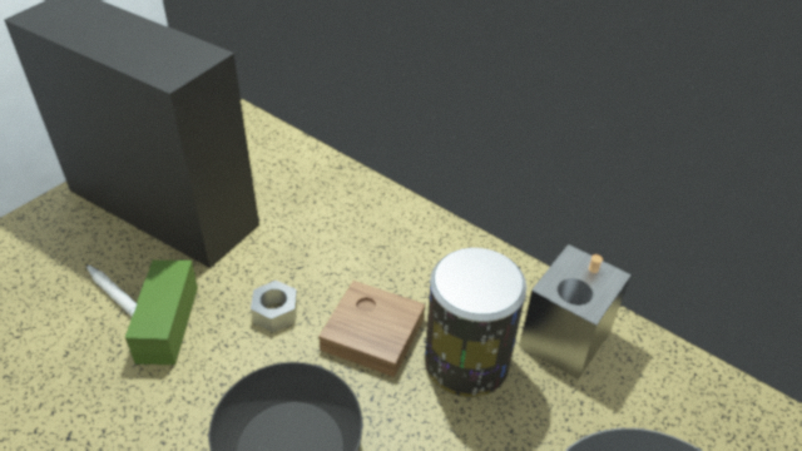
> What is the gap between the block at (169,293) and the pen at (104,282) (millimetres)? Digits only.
4
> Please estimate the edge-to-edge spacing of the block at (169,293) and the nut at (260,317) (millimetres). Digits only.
57
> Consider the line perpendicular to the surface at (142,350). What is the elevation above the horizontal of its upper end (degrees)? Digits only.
0
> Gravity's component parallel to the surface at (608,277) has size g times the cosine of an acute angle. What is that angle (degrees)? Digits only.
90
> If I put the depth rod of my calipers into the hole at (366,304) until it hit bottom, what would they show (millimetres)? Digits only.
5
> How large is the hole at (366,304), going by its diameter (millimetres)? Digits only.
18
